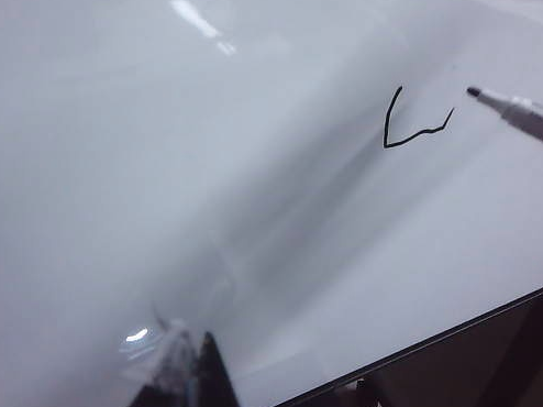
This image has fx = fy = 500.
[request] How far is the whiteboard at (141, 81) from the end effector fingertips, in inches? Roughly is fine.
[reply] 6 inches
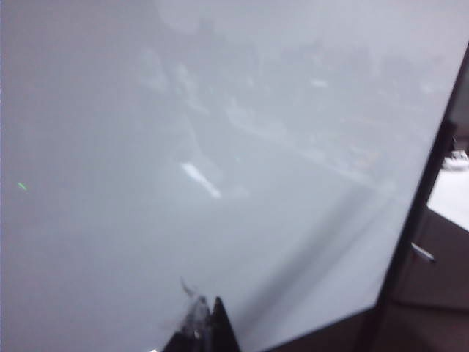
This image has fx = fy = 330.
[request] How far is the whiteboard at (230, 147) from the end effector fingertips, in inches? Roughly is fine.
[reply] 14 inches
